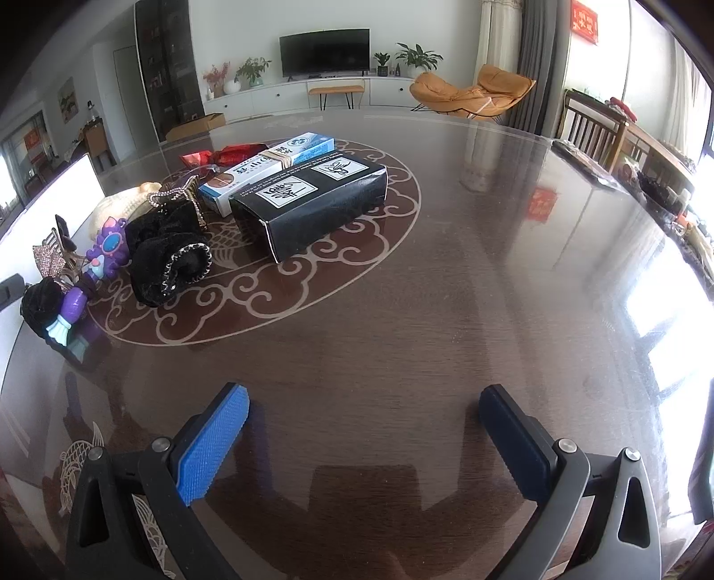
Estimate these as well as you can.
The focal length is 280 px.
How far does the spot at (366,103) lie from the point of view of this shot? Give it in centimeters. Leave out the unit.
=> 213.6
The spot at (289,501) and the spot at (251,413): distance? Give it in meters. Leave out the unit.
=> 0.043
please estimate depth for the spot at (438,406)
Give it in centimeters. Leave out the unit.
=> 11.3
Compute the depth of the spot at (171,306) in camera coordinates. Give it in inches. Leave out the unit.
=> 5.9
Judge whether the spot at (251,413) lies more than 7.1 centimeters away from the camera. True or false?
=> true
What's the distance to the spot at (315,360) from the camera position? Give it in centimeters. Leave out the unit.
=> 12.8
